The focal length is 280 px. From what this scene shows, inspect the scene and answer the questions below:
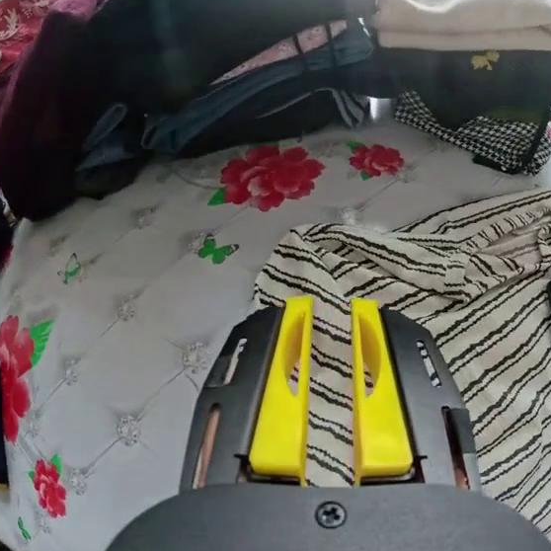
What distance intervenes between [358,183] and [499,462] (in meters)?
0.36

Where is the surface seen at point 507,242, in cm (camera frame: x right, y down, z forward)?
(28.2, -4.8, 26.4)

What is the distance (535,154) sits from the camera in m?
0.28

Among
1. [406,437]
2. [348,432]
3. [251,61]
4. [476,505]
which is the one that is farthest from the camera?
[251,61]

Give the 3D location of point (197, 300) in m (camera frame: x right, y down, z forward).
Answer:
(-0.087, 0.026, 0.307)

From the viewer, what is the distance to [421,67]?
0.29m

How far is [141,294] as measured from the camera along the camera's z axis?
1.068 ft

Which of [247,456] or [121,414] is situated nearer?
[247,456]

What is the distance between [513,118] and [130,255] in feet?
1.94

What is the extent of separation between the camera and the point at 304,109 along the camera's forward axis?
379 mm

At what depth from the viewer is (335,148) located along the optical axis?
1.278 ft

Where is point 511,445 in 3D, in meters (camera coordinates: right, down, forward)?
(0.215, 0.160, 0.163)

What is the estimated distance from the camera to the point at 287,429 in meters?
0.07

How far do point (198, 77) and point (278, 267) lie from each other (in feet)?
0.85

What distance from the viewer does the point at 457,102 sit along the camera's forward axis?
30.3 centimetres

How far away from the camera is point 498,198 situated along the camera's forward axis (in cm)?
29.8

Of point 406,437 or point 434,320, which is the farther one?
point 434,320

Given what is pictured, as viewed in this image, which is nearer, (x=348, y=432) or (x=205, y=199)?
(x=348, y=432)

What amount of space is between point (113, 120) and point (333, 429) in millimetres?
475

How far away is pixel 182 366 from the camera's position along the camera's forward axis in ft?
0.90

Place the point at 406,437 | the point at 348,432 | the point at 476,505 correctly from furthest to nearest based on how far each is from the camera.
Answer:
1. the point at 348,432
2. the point at 406,437
3. the point at 476,505

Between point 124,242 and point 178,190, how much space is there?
0.11m

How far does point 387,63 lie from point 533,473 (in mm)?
526
